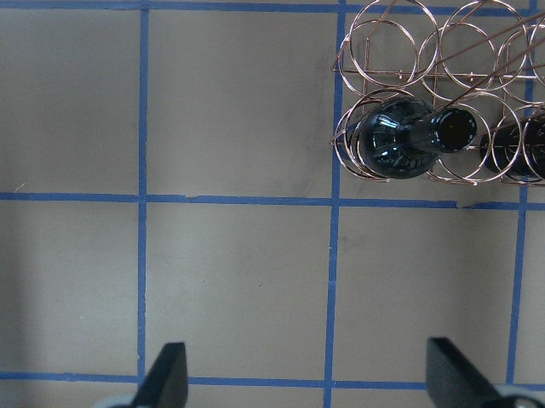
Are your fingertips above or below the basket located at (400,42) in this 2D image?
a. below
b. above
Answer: a.
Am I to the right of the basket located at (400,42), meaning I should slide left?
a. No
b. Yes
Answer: a.
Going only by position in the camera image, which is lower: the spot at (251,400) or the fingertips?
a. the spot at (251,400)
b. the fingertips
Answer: a.
